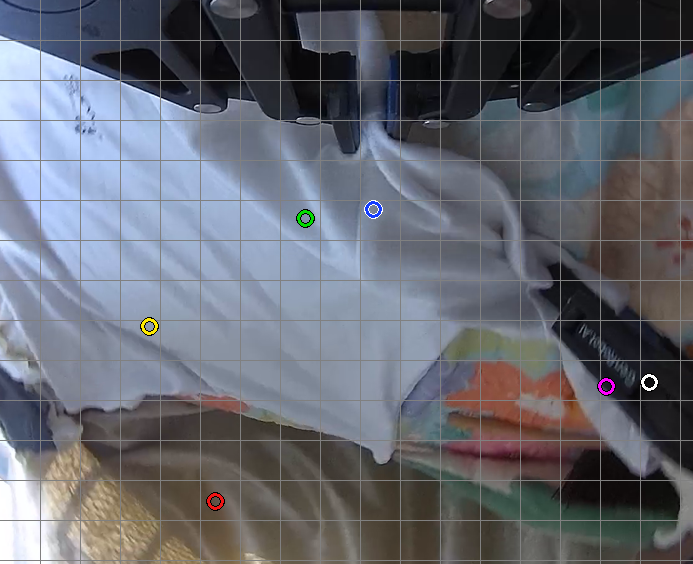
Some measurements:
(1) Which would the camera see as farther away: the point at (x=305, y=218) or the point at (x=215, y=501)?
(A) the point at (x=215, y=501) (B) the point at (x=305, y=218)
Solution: A
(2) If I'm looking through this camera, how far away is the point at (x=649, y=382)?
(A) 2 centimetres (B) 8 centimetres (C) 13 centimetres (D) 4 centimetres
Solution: C
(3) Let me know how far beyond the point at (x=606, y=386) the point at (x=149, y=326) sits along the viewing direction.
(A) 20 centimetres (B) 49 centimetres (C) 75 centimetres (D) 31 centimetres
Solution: D
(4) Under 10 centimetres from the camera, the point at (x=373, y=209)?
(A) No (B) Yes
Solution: A
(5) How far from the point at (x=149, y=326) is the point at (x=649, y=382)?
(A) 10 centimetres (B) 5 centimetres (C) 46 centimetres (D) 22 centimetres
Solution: C
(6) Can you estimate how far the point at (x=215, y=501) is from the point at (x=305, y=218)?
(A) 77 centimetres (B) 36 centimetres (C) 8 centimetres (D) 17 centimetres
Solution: A
